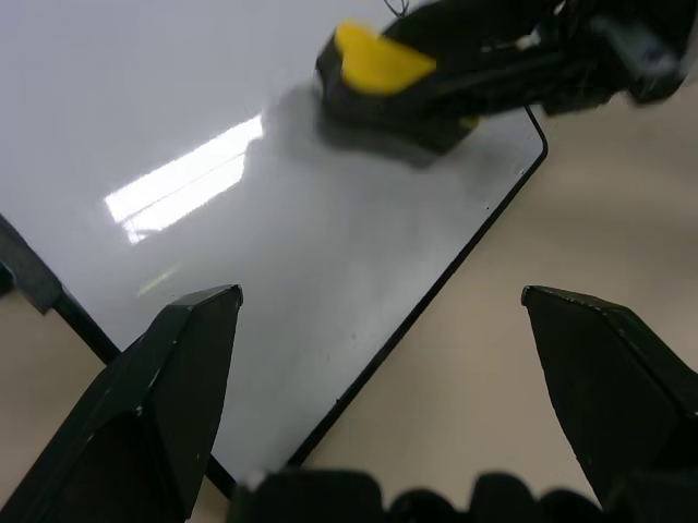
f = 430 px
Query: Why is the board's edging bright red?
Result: The board's edging is not red; it is black.
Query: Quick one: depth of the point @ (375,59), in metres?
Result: 0.150 metres.
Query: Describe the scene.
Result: A glossy white board with a dark edge lies on a beige surface, with a bright reflection on it. Two dark gripper fingers reach in from the lower left and right. At the top is a blurry black mechanical-looking object with a yellow patch.
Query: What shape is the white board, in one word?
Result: Rectangular
